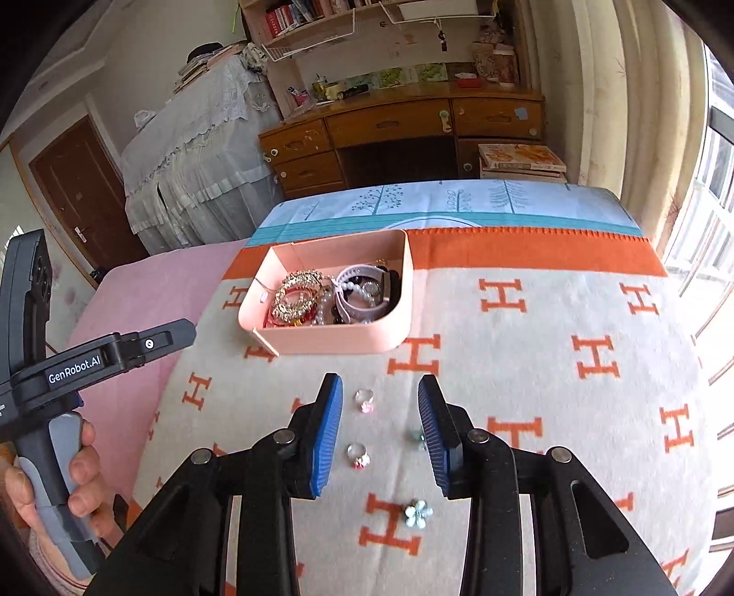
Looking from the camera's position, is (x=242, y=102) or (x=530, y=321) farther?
(x=242, y=102)

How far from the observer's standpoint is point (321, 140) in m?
1.001

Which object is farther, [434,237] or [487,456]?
[434,237]

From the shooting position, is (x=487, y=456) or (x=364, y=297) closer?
(x=487, y=456)

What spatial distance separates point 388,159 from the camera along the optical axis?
3.765 ft

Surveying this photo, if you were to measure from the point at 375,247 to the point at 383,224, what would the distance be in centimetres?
9.0

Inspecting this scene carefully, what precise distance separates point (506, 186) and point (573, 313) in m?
0.268

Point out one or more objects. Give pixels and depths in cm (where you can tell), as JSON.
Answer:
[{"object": "pink-stone ring", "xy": [364, 400]}, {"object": "pink open box", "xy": [339, 341], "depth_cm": 25.4}, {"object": "wooden desk", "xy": [403, 123], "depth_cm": 87.8}]

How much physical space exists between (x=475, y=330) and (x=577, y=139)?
30.89 inches

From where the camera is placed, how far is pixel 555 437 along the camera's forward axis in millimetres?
175

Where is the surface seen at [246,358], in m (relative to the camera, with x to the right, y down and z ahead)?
(-0.157, 0.050, 0.302)

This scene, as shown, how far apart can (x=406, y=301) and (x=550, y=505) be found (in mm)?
212

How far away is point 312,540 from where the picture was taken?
0.555 feet

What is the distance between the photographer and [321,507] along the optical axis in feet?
0.613

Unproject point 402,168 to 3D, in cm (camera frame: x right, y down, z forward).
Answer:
(10.5, -69.5, 119.0)

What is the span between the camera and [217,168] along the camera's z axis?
1088 mm

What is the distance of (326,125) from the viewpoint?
94.0 cm

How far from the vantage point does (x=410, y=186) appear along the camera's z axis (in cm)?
45.3
